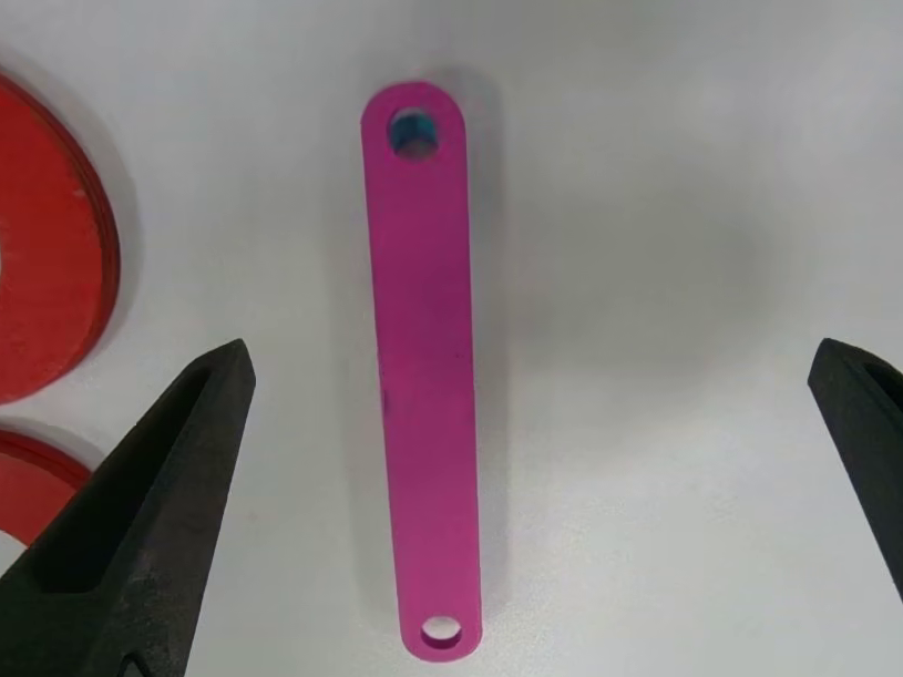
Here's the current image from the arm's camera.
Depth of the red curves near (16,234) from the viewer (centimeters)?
roughly 13.9 centimeters
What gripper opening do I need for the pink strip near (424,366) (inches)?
roughly 0.8 inches
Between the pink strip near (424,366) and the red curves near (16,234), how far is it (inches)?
roughly 3.3 inches
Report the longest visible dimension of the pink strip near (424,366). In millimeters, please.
roughly 130 millimeters
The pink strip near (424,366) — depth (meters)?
roughly 0.151 meters
